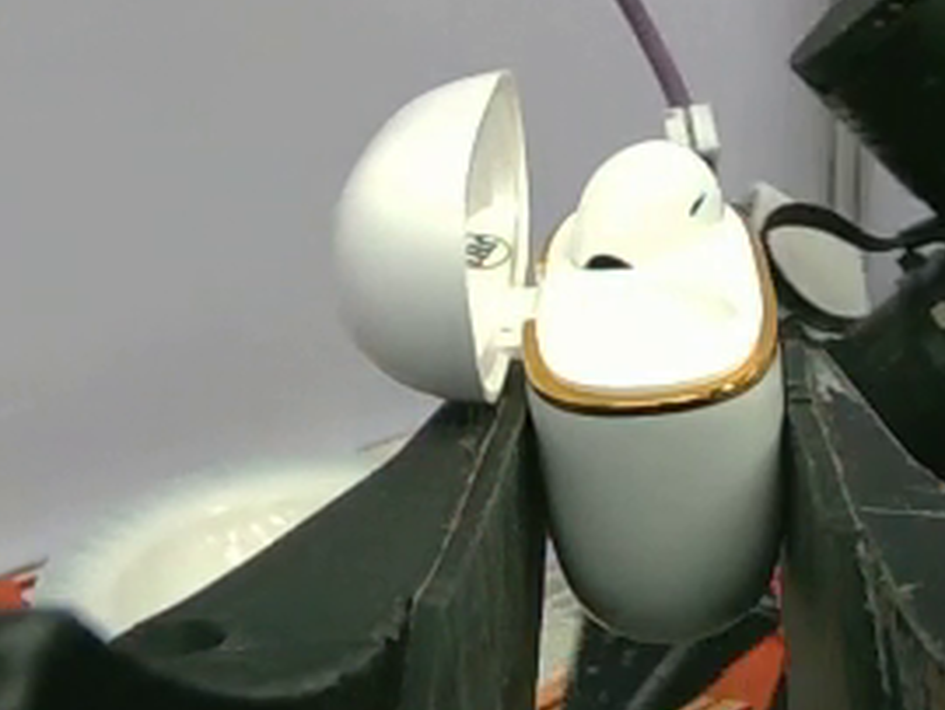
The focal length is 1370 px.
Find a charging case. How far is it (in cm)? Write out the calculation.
Pixel: (642, 323)
Opposite edges: (405, 111), (779, 541)
Size in the image = √((779 − 405)² + (541 − 111)²) = 570 px
True size ≈ 5.5 cm
Distance = focal length × true size ÷ size in the image = 1370 × 5.5 ÷ 570 = 13.2 cm
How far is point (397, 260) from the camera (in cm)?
12.4
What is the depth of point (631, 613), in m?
0.122
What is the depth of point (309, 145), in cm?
78.6
